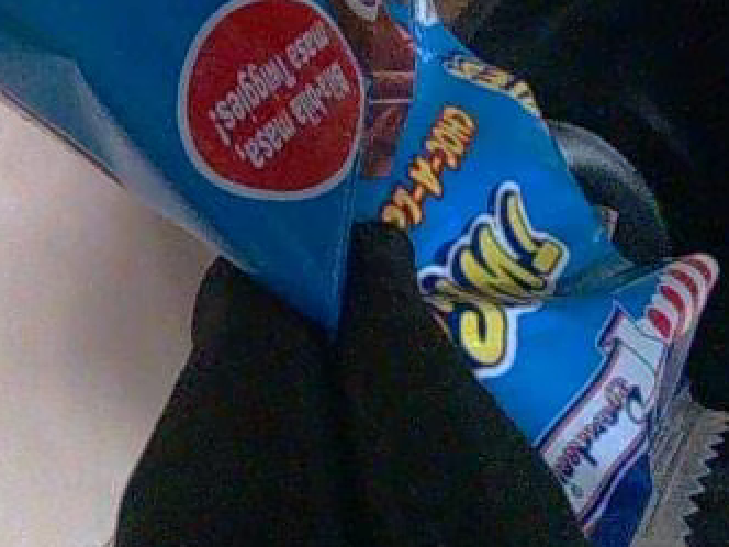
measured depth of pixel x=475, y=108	6 in
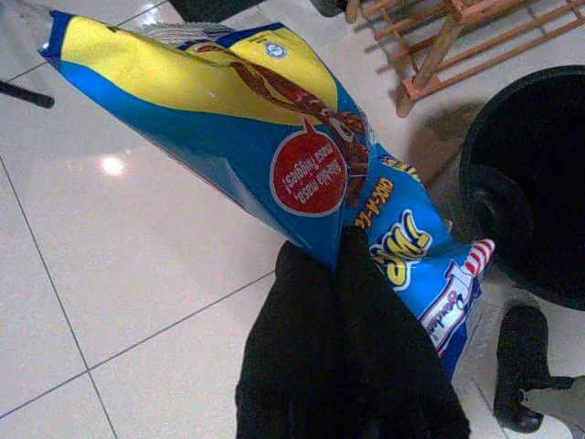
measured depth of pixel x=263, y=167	3 in
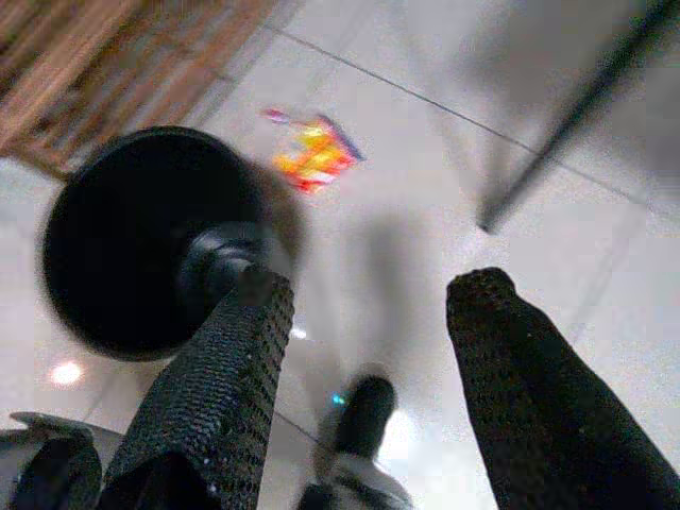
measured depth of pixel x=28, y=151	21 in
